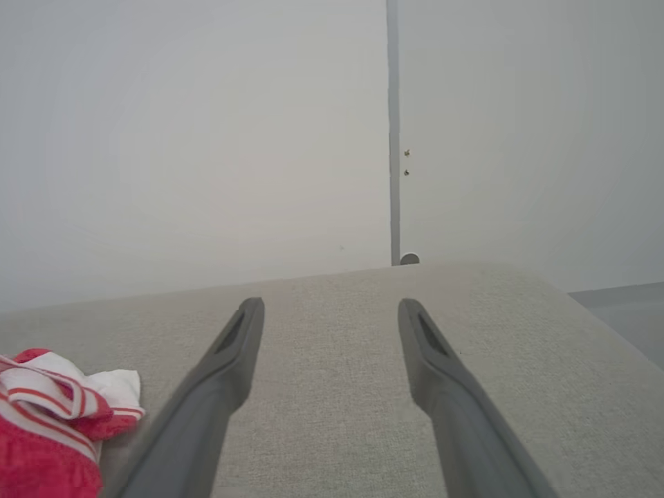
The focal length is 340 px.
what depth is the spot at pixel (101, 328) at Roughly 400 millimetres.
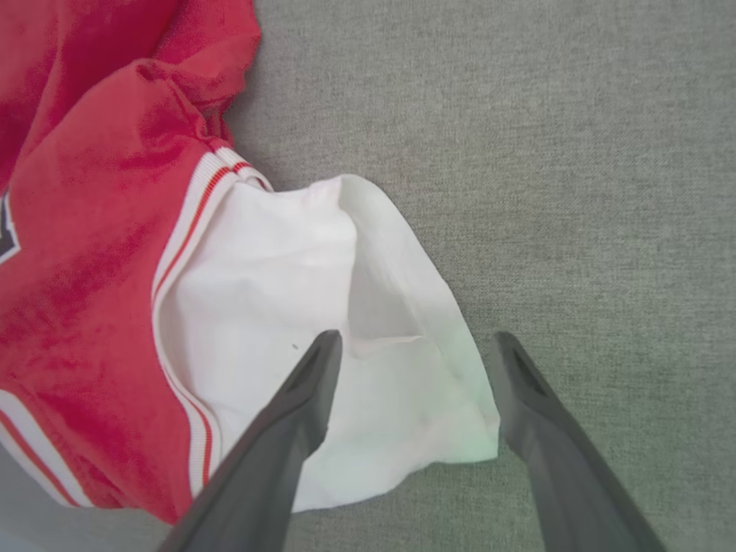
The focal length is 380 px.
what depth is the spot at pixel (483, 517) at Roughly 125 millimetres.
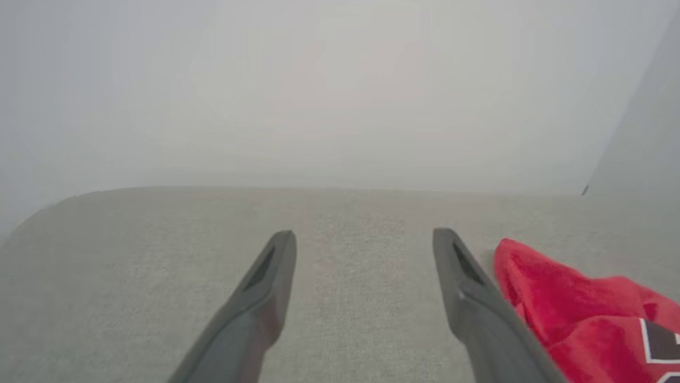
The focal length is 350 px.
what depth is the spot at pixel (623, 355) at Roughly 220 millimetres.
